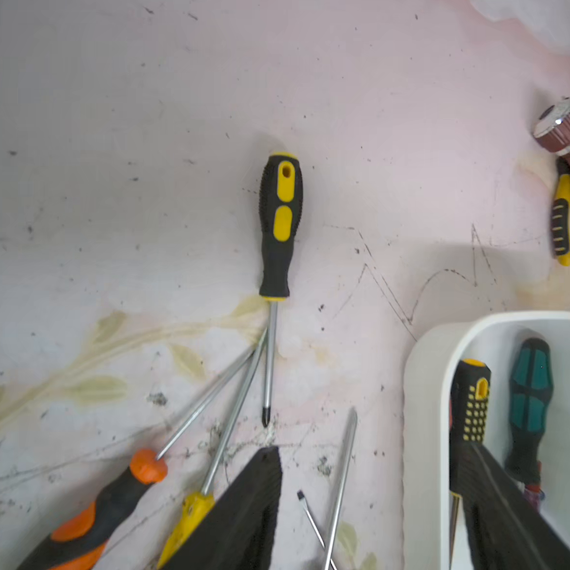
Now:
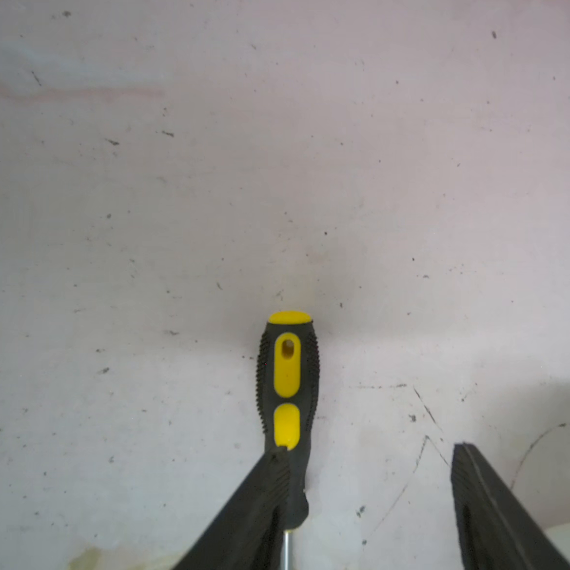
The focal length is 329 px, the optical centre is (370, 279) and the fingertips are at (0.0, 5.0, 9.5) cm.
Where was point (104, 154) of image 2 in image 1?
[141, 17]
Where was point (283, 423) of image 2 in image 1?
[280, 221]
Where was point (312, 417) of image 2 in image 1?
[297, 226]
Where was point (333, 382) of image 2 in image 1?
[306, 218]
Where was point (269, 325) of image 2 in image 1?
[272, 157]
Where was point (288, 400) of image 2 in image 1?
[286, 203]
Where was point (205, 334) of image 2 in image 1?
[215, 168]
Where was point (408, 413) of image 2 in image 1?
[354, 247]
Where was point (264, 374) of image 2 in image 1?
[269, 185]
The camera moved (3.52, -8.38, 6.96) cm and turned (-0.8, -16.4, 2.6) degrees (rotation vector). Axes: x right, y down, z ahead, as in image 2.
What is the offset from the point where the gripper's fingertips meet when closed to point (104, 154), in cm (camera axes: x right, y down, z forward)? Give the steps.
In image 1: (141, 17)
Lens distortion: small
Corrected for the turn = (141, 17) rotated by (0.8, 16.4, -2.6) degrees = (249, 54)
Shift in x = 249 − 104 = 145 px
Pixels from centre = 249 − 370 = -121 px
Depth = (focal length × move right − pixels from centre × move ahead) ÷ shift = (329 × 3.52 − (-121) × 6.96) ÷ 145 = (1158.08 − (-842.16)) ÷ 145 = 2000.24 ÷ 145 = 13.8 cm
Right of the camera ≈ -11.2 cm
Down from the camera ≈ -4.9 cm
From the fingertips = (right, down, depth) − fingertips = (-11.2, -4.9, 13.8) − (0.0, 5.0, 9.5) = (-11.2, -9.9, 4.3) cm
Would closing now pinch that exact spot? no
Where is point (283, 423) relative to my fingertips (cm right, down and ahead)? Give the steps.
In image 1: (280, 221)
Lens distortion: small
Corrected for the turn = (280, 221) rotated by (0.8, 16.4, -2.6) degrees = (374, 220)
Shift in y = 220 − 423 = -203 px
Pixels from centre = 220 − 279 = -59 px
Depth = (focal length × move down − pixels from centre × move ahead) ÷ shift = (329 × (-8.38) − (-59) × 6.96) ÷ (-203) = (-2757.02 − (-410.64)) ÷ (-203) = -2346.38 ÷ (-203) = 11.6 cm
Right of the camera ≈ -3.1 cm
Down from the camera ≈ 4.8 cm
From the fingertips = (right, down, depth) − fingertips = (-3.1, 4.8, 11.6) − (0.0, 5.0, 9.5) = (-3.1, -0.2, 2.1) cm
Would closing now pinch that exact spot? no
